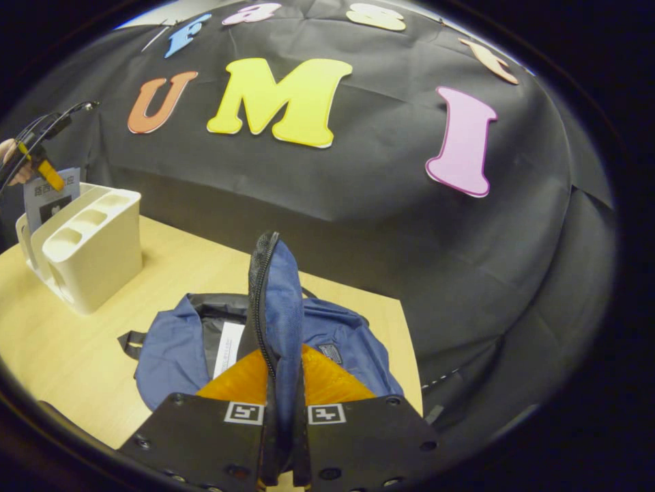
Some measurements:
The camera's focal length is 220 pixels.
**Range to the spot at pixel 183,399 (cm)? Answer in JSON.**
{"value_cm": 5.1}

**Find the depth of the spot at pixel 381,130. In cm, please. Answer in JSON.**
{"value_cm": 44.2}

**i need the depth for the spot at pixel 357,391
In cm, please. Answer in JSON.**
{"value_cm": 8.3}

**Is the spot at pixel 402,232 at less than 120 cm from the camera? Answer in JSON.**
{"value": true}

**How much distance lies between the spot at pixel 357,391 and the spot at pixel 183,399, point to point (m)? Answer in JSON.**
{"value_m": 0.076}

